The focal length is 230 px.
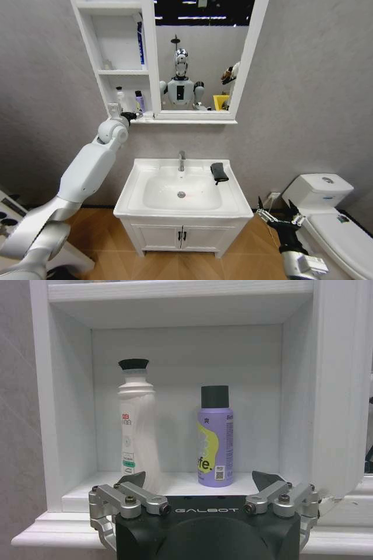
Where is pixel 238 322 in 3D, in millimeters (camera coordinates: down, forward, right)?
(-134, 297, 65)

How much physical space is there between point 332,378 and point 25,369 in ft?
1.31

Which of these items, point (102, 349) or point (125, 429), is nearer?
point (125, 429)

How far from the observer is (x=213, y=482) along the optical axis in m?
0.27

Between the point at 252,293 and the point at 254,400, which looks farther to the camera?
the point at 254,400

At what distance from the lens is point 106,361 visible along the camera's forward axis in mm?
321

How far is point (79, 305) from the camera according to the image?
0.24 meters

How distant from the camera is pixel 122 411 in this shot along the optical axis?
0.25m

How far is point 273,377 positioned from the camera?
309mm

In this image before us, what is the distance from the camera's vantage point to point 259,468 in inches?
12.67

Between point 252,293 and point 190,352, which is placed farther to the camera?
point 190,352

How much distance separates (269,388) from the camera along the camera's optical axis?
0.31 metres

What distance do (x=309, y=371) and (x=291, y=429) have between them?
0.250ft

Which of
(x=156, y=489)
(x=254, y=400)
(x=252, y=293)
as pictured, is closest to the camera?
(x=252, y=293)

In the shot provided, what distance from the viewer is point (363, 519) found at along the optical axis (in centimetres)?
21.5

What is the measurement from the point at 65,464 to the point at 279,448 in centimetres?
27.1

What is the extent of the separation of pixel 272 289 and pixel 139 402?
17.4 centimetres

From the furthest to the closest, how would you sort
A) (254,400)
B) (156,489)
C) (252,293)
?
(254,400), (156,489), (252,293)

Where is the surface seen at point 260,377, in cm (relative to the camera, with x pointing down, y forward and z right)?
(-6.4, 31.1, 9.8)

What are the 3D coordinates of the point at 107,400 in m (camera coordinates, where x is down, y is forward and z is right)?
(-0.034, 0.327, -0.116)

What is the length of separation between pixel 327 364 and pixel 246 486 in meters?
0.16

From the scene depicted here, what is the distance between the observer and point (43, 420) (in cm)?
23.8

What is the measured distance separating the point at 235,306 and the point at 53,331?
0.647 feet
